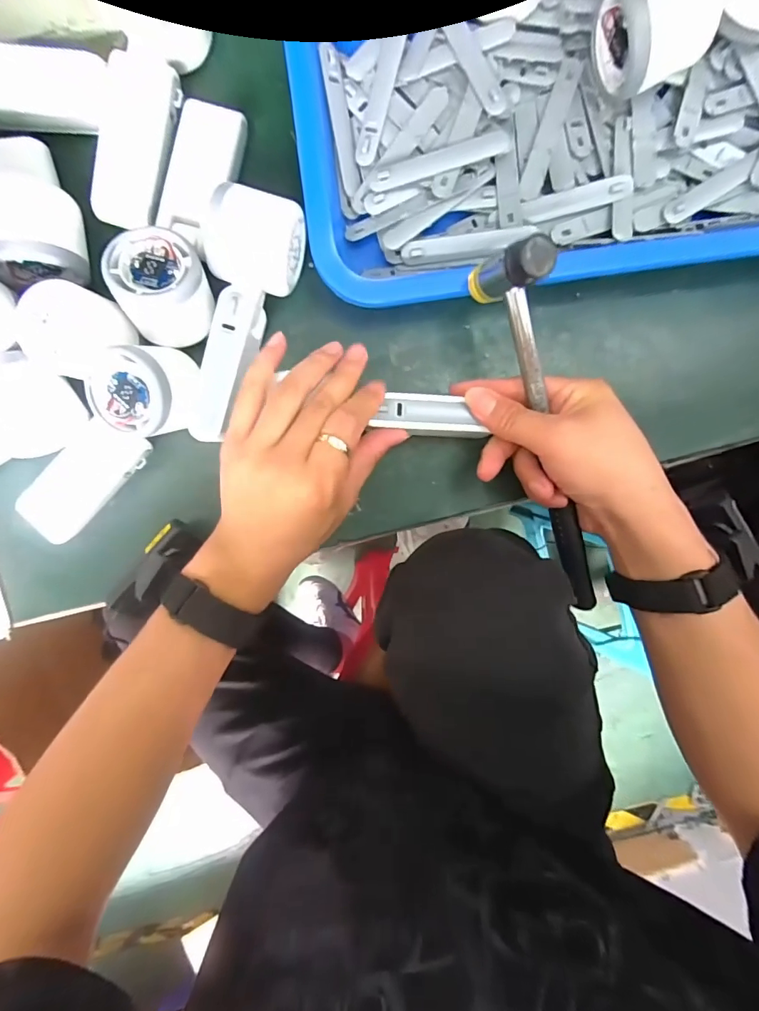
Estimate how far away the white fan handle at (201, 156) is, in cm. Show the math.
Opposite edges: (218, 105), (189, 226)
Actual span across the line of sight ≈ 8.9 cm
Apparent span = √((218 − 189)² + (226 − 105)²) = 124 px
Focal length ≈ 440 px
Distance from the camera = focal length × actual span / apparent span = 440 × 8.9 / 124 = 31.6 cm
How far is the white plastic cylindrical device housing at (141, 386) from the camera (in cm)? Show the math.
Opposite edges: (83, 382), (196, 382)
Actual span across the line of sight ≈ 7.7 cm
Apparent span = 196 − 83 = 113 px
Distance from the camera = focal length × actual span / apparent span = 440 × 7.7 / 113 = 30.0 cm
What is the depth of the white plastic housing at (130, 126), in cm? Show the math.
Opposite edges: (149, 52), (123, 229)
Actual span across the line of sight ≈ 12.4 cm
Apparent span = √((149 − 123)² + (229 − 52)²) = 179 px
Distance from the camera = focal length × actual span / apparent span = 440 × 12.4 / 179 = 30.5 cm
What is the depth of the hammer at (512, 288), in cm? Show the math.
Opposite edges: (536, 234), (577, 608)
Actual span across the line of sight ≈ 24.8 cm
Apparent span = √((577 − 536)² + (608 − 234)²) = 376 px
Distance from the camera = focal length × actual span / apparent span = 440 × 24.8 / 376 = 29.0 cm
